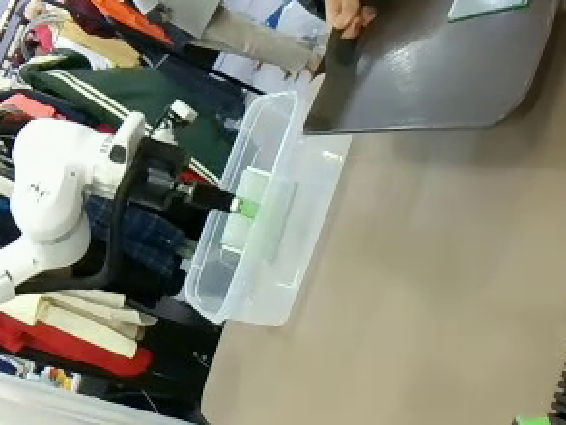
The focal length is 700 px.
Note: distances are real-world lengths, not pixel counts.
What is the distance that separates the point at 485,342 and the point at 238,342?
1.830 ft

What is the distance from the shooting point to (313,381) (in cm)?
81.7

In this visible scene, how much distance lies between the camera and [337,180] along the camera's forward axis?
94.4cm

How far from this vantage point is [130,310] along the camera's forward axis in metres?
2.149

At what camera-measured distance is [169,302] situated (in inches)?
89.93

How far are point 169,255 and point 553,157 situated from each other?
5.428ft

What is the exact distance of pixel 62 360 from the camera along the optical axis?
7.173 ft

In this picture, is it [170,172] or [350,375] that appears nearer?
[350,375]

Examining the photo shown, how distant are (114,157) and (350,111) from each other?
13.13 inches

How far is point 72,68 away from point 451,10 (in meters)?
1.677

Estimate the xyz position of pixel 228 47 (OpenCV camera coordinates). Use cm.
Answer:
(-28.5, -86.3, 356.6)

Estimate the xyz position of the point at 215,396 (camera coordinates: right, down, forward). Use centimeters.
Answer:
(-10.9, 29.2, 107.7)

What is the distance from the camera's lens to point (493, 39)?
563mm

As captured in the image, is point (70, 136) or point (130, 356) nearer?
point (70, 136)

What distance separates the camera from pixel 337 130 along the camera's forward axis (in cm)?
76.0

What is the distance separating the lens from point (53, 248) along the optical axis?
0.937 metres

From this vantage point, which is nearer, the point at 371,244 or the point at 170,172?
the point at 371,244

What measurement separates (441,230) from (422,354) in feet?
0.425

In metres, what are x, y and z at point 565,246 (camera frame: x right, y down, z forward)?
(0.227, 0.026, 0.528)

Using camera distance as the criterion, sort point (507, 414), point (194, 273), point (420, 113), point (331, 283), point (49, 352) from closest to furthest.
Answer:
point (507, 414) < point (420, 113) < point (331, 283) < point (194, 273) < point (49, 352)

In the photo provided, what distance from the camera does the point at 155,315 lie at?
2236mm

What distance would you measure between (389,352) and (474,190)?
0.617 feet

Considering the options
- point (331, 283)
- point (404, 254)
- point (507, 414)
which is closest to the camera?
point (507, 414)
